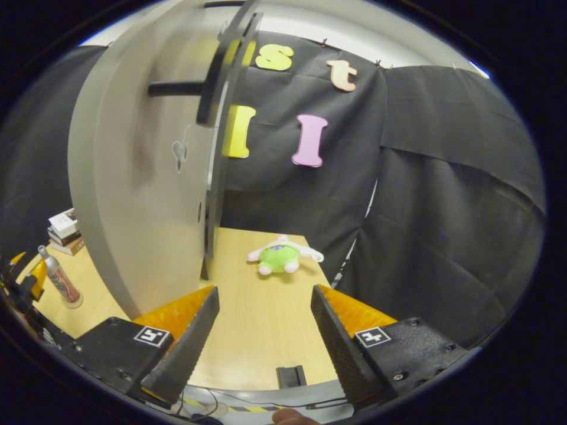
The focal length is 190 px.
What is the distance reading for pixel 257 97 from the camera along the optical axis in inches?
30.17

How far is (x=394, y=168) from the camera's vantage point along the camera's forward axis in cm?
87.3

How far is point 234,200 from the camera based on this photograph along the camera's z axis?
920mm

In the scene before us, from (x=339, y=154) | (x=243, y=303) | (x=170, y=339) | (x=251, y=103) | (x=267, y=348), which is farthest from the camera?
(x=339, y=154)

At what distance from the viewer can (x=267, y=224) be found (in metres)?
1.00

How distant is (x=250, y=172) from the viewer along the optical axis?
88.6cm

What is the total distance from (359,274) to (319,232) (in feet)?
1.35

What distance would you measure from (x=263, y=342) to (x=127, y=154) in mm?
483

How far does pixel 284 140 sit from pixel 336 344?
93.2cm

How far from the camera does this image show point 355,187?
1.01 meters

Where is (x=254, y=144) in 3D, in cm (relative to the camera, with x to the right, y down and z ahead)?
(-13.0, -37.2, 84.7)

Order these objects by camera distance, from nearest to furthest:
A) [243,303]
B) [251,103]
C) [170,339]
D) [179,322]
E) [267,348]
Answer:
[170,339] < [179,322] < [267,348] < [243,303] < [251,103]

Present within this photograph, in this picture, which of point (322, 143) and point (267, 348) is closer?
point (267, 348)

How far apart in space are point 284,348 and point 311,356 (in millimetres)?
72

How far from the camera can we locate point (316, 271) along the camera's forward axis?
0.68 meters

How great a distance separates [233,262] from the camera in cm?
63.5

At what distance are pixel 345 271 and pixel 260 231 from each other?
687 millimetres

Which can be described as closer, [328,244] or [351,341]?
[351,341]

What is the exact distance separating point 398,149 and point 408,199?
1.006ft

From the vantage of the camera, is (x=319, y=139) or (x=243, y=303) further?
(x=319, y=139)

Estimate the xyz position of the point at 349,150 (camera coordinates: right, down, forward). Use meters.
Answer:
(0.363, -0.380, 0.933)

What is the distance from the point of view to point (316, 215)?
3.421 feet

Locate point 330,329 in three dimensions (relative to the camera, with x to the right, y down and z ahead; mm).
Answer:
(32, 82, 94)
